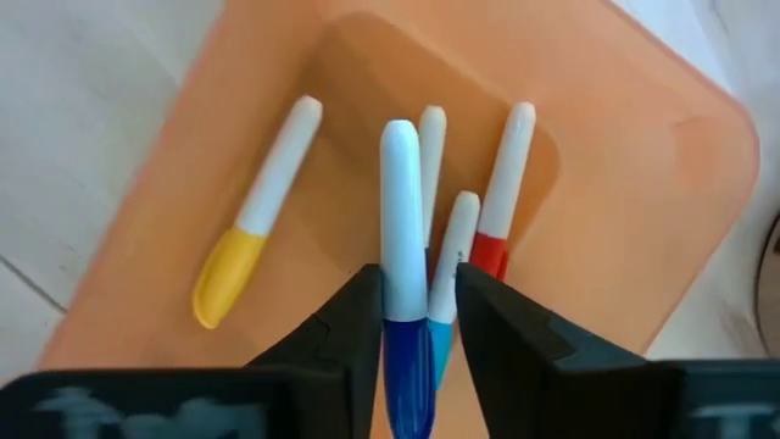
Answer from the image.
What side-to-side motion aligns the claw with the yellow highlighter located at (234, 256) in centimeters?
Answer: 6.5 cm to the left.
sideways and vertical correction to aim the gripper at the slim blue-capped white marker located at (410, 389) in centimeters?
Answer: 0.5 cm to the left; 1.7 cm down.
what's the forward distance to the yellow highlighter from the fingertips along the tool axis
In centimeters, please.
Answer: Approx. 3.0 cm.
